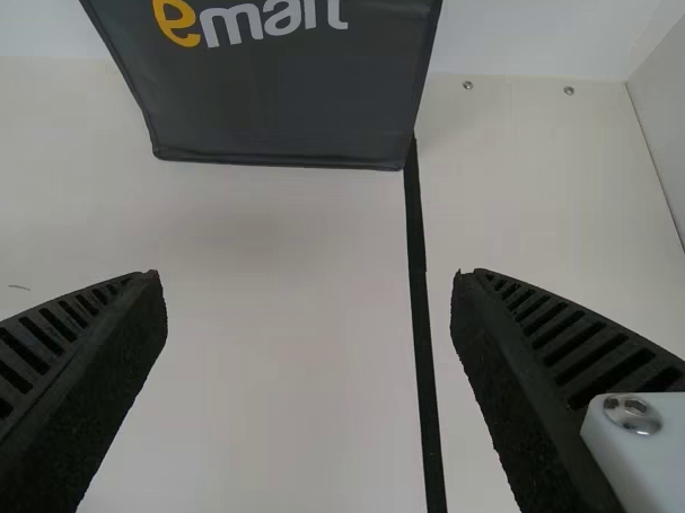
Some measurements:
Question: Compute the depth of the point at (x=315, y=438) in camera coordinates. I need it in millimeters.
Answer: The point at (x=315, y=438) appears at a camera distance of 398 millimeters.

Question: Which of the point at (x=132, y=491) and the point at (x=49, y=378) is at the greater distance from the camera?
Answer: Between the point at (x=132, y=491) and the point at (x=49, y=378), the object deeper in the scene is the point at (x=132, y=491).

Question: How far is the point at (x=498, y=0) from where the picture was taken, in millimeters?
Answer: In camera coordinates, the point at (x=498, y=0) has a depth of 507 millimeters.

